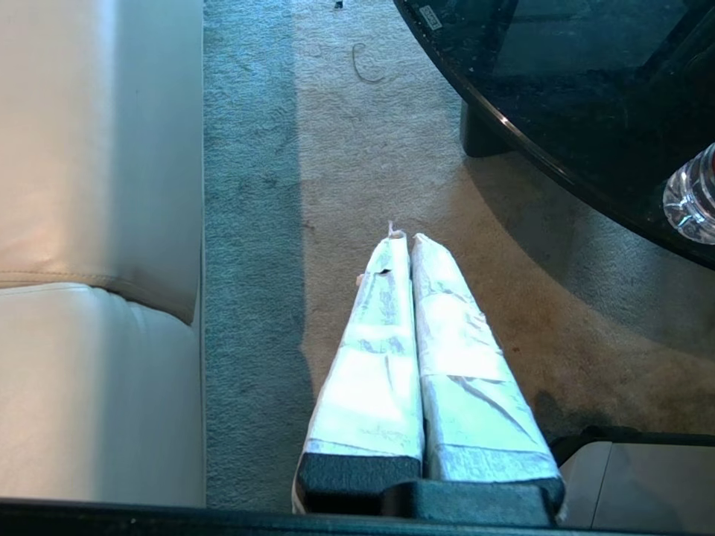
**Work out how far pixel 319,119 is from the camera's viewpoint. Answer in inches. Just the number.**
34.2

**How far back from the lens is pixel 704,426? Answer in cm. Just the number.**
70.7

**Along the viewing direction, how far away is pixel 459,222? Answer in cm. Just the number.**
80.6

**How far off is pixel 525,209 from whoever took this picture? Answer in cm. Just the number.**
81.0

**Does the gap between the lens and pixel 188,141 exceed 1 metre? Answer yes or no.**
No.

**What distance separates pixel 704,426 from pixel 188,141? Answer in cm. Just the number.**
83.0

